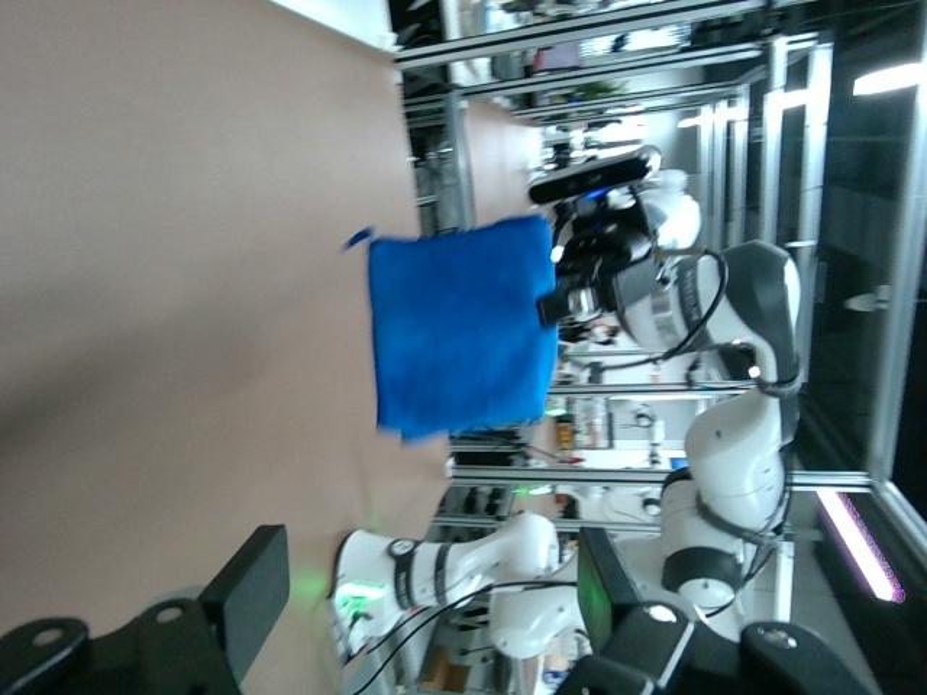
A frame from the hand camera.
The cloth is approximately 13.4 centimetres in width.
